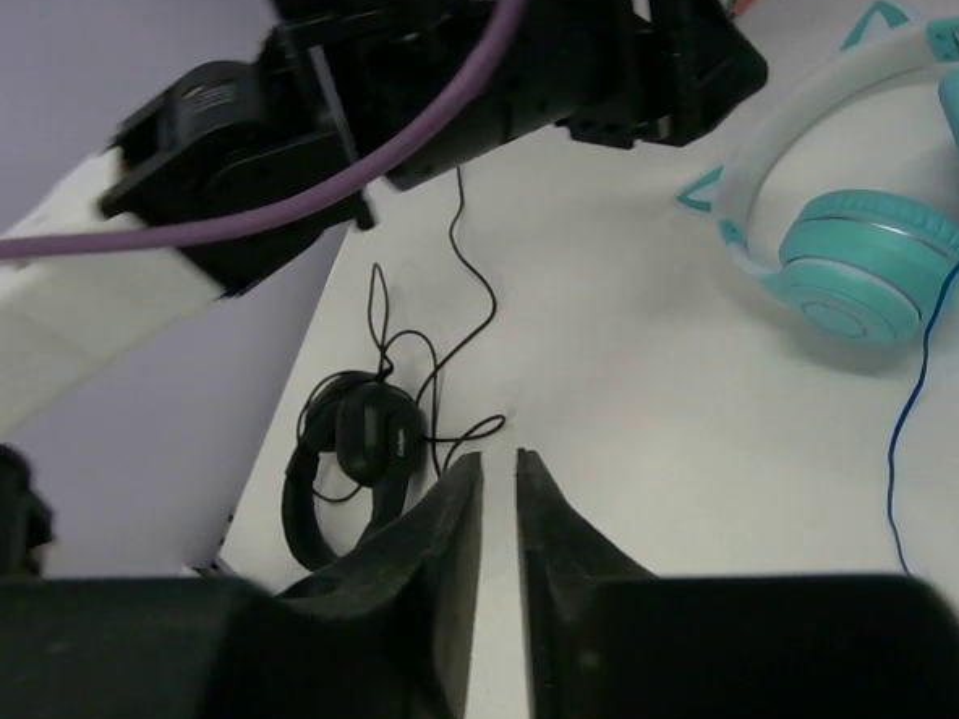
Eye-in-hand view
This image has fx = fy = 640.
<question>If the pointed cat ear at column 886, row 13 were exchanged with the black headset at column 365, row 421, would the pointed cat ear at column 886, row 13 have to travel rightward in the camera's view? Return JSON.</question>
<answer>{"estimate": "no"}</answer>
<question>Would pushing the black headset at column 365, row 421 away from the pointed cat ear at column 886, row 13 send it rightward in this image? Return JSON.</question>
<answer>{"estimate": "no"}</answer>
